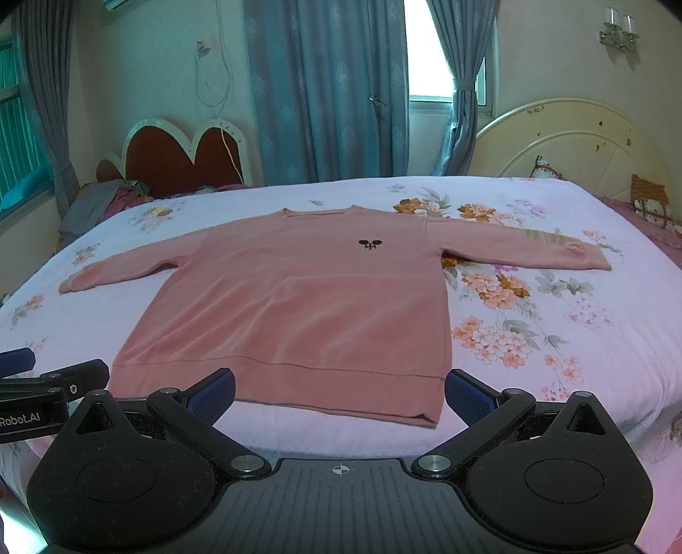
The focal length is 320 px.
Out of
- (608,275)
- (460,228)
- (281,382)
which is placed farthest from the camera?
(460,228)

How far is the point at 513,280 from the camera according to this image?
1.533ft

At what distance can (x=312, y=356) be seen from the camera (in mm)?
373

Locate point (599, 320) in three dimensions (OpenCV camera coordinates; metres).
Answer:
(0.393, 0.039, 0.362)

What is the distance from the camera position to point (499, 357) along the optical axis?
1.134 feet

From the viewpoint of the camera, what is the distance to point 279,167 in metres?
1.711

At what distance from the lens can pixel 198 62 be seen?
141.7 centimetres

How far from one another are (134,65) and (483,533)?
2596mm

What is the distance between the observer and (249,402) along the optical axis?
1.090 ft

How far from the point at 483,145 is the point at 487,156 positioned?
0.210 feet

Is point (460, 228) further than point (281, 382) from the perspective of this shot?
Yes

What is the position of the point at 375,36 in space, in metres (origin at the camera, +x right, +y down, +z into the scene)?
(0.174, -1.314, 1.199)

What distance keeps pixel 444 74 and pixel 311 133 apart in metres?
0.809

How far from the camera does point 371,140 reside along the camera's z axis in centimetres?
155.1

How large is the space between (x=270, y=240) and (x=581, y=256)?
64.8cm

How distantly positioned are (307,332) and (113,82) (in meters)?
2.541

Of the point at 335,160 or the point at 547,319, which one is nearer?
the point at 547,319

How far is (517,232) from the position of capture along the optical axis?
59.6cm

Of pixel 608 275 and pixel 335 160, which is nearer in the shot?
pixel 608 275

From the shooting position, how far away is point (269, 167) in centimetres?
172.0

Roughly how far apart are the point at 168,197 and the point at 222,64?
37.91 inches

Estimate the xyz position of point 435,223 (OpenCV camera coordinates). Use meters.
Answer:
(0.204, -0.156, 0.654)

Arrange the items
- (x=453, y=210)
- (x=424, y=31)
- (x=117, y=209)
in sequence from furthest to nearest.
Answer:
1. (x=117, y=209)
2. (x=424, y=31)
3. (x=453, y=210)
